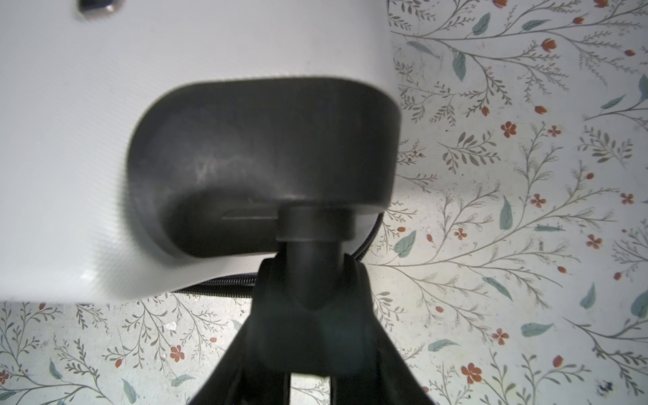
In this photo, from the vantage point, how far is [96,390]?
0.28 metres

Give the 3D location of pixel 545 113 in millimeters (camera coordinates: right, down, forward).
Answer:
(261, -89, 254)

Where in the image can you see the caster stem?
(312, 259)

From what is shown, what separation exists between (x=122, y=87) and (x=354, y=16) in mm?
65

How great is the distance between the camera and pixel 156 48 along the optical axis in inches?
2.42

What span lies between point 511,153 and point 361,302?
28.9cm

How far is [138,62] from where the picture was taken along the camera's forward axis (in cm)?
6.2

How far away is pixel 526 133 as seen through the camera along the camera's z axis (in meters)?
0.25

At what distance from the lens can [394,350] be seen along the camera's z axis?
0.07 m

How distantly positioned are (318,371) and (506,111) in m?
0.33

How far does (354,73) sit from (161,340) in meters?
0.35

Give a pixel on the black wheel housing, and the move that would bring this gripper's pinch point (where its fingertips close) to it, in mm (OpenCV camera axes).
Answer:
(267, 158), offset (-10, -59, -39)

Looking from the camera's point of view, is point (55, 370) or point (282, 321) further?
point (55, 370)

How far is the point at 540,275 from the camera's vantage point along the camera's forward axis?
23.7 centimetres

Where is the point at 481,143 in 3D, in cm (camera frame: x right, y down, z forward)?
(19.3, -5.7, 25.8)

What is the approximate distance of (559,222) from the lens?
9.47 inches

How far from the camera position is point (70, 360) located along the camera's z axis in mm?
287

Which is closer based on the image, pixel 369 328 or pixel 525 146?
pixel 369 328

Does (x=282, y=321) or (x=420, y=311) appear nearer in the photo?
(x=282, y=321)
